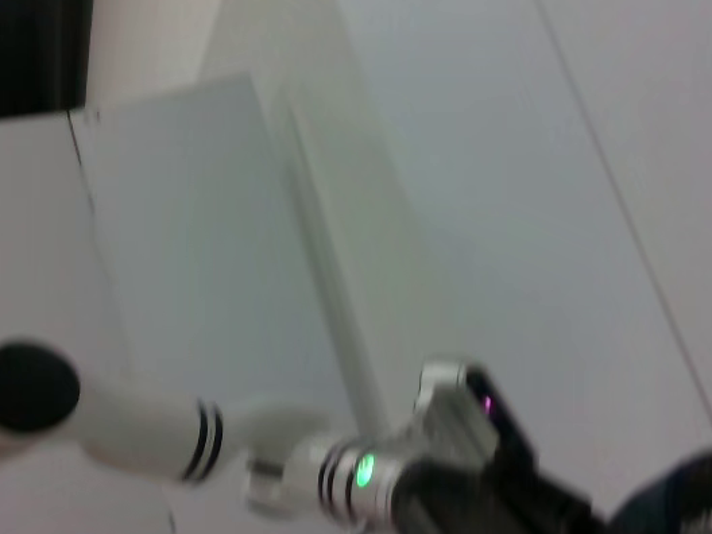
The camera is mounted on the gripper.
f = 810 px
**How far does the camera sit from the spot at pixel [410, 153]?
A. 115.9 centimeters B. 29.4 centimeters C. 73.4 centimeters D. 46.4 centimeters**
A. 115.9 centimeters

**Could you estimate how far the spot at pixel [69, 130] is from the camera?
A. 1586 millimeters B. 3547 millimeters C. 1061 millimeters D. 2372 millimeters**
A. 1586 millimeters

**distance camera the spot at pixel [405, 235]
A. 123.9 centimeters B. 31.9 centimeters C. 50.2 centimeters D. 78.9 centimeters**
A. 123.9 centimeters

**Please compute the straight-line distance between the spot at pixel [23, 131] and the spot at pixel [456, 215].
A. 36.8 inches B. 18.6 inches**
A. 36.8 inches

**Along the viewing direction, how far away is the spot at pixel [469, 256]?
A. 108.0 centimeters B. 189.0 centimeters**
A. 108.0 centimeters

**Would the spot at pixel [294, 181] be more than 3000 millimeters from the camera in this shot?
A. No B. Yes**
A. No

